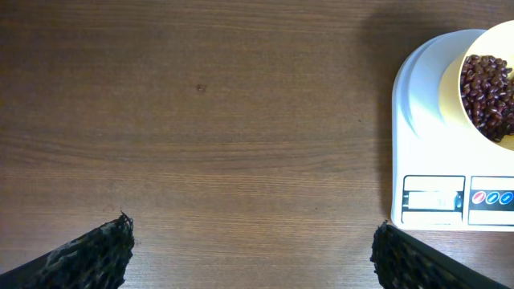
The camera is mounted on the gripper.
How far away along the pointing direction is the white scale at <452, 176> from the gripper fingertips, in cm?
17.1cm
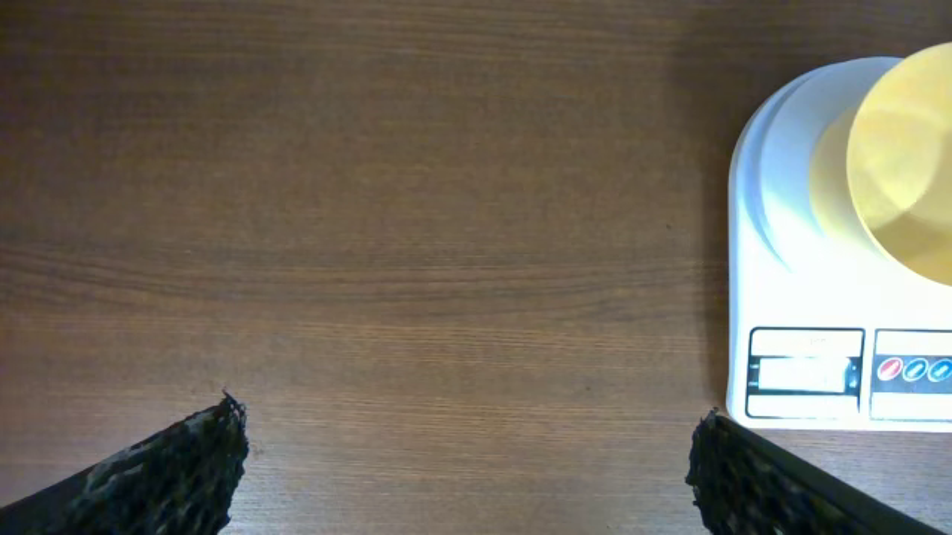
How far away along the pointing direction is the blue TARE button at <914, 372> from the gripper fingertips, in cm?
15.8cm
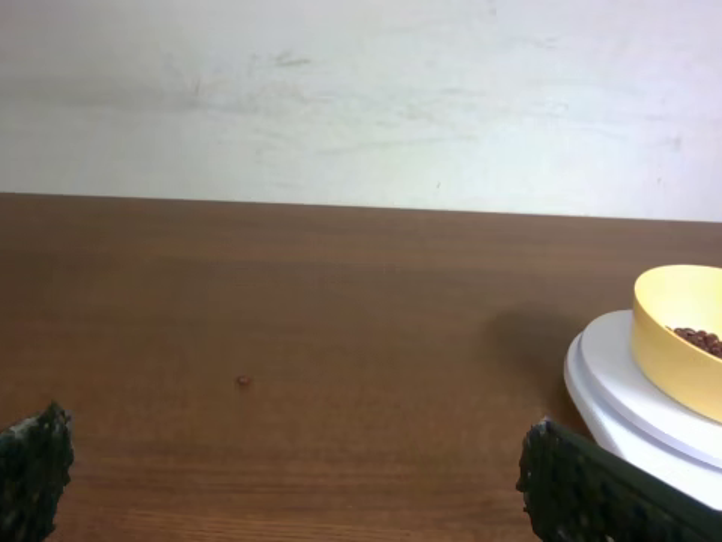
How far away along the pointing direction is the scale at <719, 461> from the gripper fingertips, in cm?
12.0cm
